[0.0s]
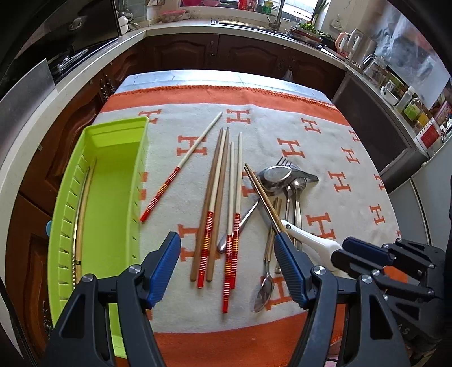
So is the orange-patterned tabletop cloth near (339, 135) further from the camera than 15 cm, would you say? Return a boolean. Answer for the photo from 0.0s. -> True
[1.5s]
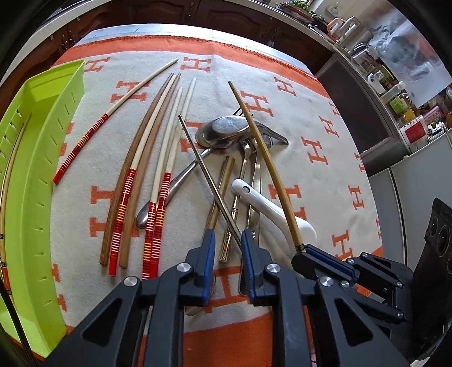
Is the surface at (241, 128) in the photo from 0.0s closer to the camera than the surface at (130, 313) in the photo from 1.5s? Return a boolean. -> False
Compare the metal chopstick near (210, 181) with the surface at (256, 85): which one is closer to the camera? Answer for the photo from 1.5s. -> The metal chopstick near (210, 181)
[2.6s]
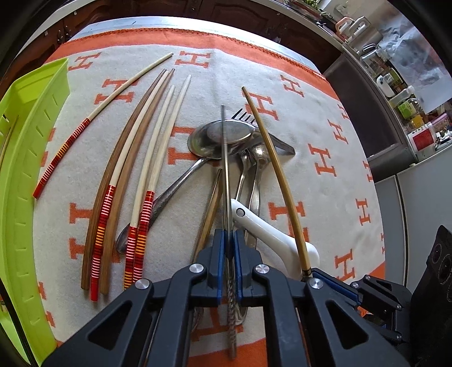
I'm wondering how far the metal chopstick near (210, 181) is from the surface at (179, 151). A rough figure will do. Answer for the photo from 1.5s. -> 4 cm
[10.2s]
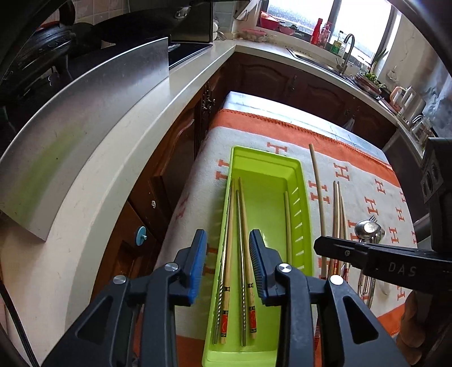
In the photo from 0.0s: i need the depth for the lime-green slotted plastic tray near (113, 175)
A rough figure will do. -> 22 cm
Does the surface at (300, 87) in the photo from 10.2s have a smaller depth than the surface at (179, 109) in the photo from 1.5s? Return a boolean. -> False
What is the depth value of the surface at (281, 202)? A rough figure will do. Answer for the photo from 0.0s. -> 23 cm
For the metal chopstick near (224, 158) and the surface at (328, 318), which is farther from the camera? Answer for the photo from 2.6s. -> The metal chopstick near (224, 158)
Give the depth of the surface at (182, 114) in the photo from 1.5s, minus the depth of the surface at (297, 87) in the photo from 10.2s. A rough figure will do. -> -54 cm
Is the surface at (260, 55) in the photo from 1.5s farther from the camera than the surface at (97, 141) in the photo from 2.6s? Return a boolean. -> True
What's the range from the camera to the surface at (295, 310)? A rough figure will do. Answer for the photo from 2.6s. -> 5 cm
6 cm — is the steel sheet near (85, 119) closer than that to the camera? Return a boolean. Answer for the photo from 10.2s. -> False
